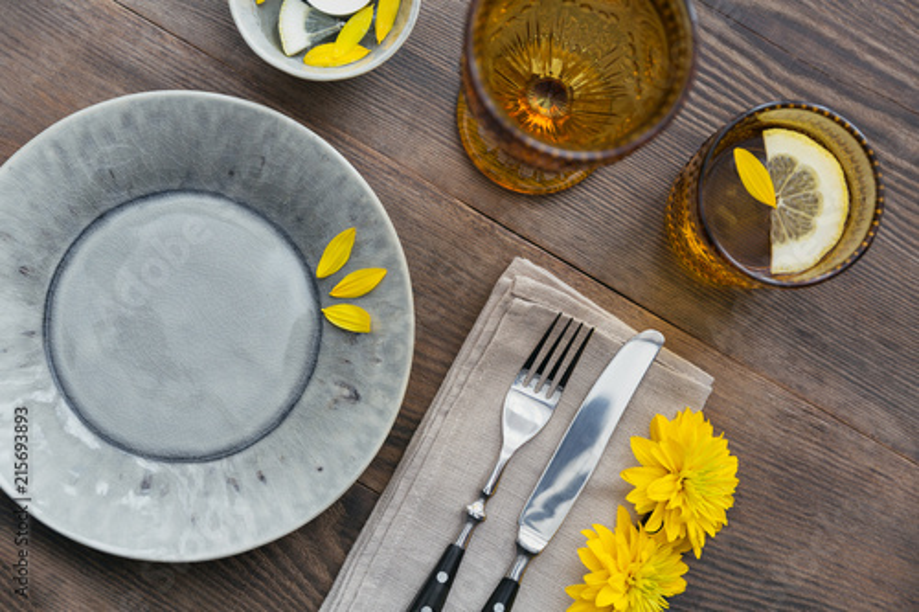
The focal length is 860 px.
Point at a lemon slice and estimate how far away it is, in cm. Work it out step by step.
Pixel: (804, 201)
Edges: (798, 133), (805, 269)
Apparent size = sqrt((805 - 798)**2 + (269 - 133)**2) = 136 px
Physical size ~ 7.1 cm
Distance = focal length * physical size / apparent size = 860 * 7.1 / 136 = 44.9 cm
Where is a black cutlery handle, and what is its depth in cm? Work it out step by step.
Pixel: (438, 581)
Edges: (419, 611), (460, 548)
Apparent size = sqrt((460 - 419)**2 + (611 - 548)**2) = 75 px
Physical size ~ 3.8 cm
Distance = focal length * physical size / apparent size = 860 * 3.8 / 75 = 43.6 cm
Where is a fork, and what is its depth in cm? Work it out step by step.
Pixel: (513, 434)
Edges: (421, 611), (572, 320)
Apparent size = sqrt((572 - 421)**2 + (611 - 320)**2) = 328 px
Physical size ~ 17.2 cm
Distance = focal length * physical size / apparent size = 860 * 17.2 / 328 = 45.1 cm
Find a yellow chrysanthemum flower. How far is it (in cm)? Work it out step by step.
Pixel: (682, 478)
Edges: (677, 416), (697, 557)
Apparent size = sqrt((697 - 677)**2 + (557 - 416)**2) = 142 px
Physical size ~ 7.2 cm
Distance = focal length * physical size / apparent size = 860 * 7.2 / 142 = 43.6 cm
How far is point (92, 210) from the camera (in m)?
0.430
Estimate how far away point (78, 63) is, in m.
0.450
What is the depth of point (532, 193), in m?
0.463
